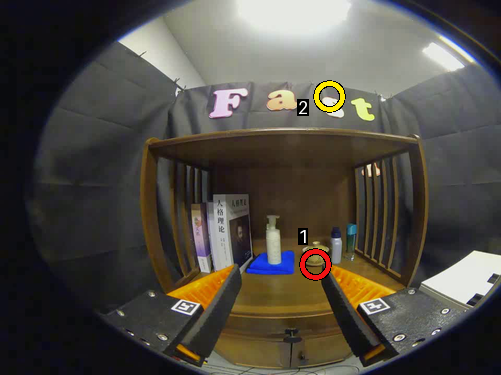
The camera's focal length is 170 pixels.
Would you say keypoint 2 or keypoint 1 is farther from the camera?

keypoint 2

